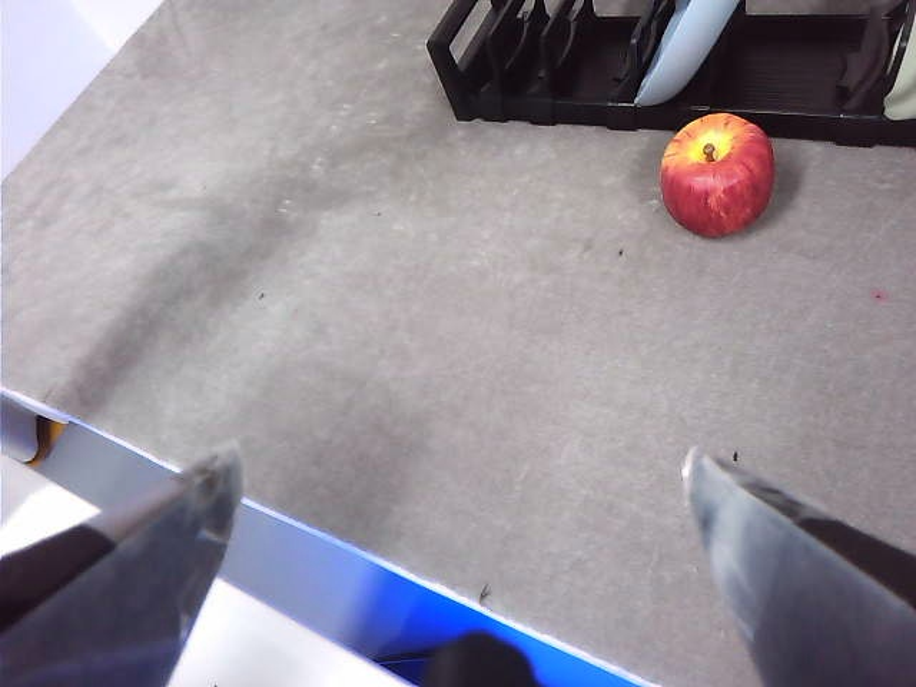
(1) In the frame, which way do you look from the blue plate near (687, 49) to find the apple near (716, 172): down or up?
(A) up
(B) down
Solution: (B) down
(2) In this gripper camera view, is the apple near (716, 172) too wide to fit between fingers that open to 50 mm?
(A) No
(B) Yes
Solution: (B) Yes
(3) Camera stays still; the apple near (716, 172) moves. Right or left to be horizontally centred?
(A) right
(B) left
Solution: (B) left
